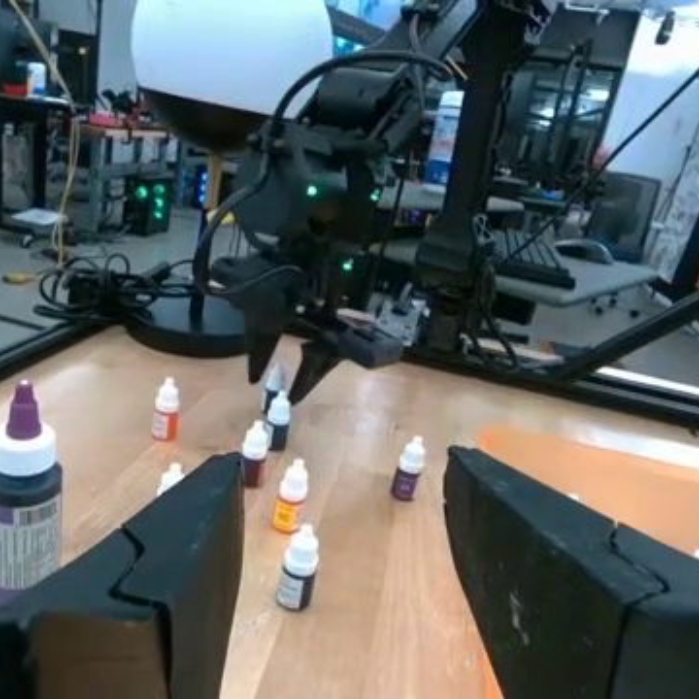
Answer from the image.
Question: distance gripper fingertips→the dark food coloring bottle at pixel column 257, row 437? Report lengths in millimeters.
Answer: 330 mm

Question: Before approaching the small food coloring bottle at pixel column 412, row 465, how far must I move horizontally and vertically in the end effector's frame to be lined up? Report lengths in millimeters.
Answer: 83 mm to the right and 173 mm down

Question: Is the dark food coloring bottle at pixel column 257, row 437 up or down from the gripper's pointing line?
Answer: down

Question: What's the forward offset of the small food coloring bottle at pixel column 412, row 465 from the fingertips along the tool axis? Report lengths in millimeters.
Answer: 304 mm

